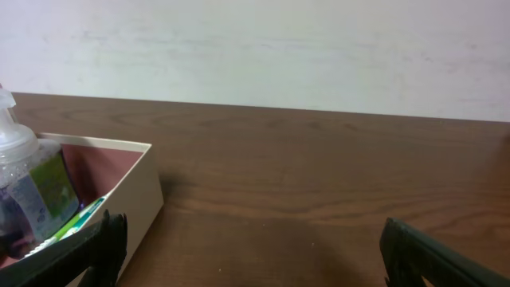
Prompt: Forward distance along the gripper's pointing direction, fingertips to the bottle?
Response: 129 mm

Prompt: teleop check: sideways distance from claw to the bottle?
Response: left: 207 mm

